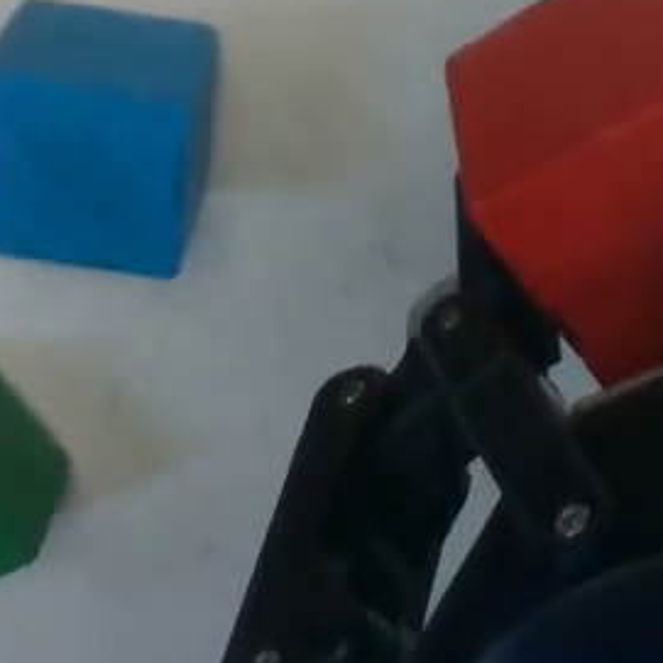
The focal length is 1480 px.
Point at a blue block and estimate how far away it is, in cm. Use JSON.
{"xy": [89, 96], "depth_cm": 34.2}
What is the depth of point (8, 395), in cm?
44.3
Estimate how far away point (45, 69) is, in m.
0.345
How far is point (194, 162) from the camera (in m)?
0.375
